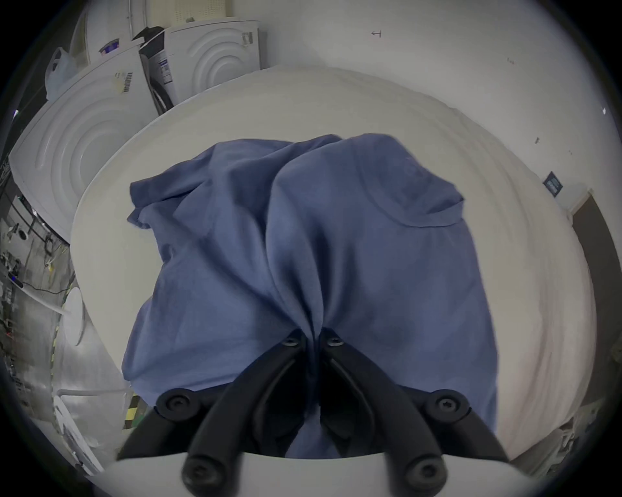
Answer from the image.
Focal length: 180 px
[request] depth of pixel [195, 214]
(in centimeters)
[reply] It's 14.4 cm away.
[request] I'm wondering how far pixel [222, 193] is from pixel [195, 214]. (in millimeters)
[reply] 42 mm
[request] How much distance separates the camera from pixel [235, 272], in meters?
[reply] Estimated at 0.122 m.
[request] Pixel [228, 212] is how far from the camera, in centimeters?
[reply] Roughly 12.5 cm.
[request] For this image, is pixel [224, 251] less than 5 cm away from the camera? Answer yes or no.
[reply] No.
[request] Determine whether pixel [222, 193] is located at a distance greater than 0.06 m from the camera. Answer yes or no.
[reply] Yes.
